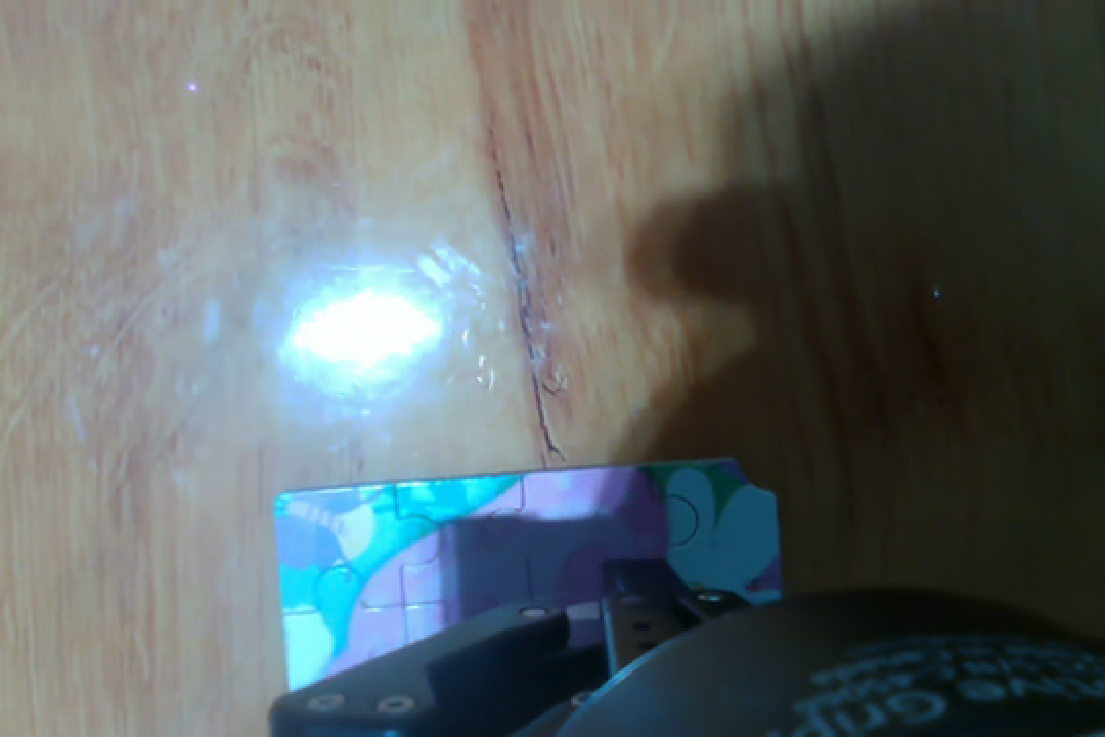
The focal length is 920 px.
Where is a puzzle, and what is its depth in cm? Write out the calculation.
Position in the image: (412, 553)
Edge pixels: (282, 591), (778, 546)
Apparent span = √((778 - 282)² + (591 - 546)²) = 498 px
Physical span ≈ 12.0 cm
Depth = focal length · physical span / apparent span = 920 · 12.0 / 498 = 22.2 cm
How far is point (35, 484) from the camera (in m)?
0.229
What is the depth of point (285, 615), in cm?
22.7
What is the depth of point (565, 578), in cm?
22.5
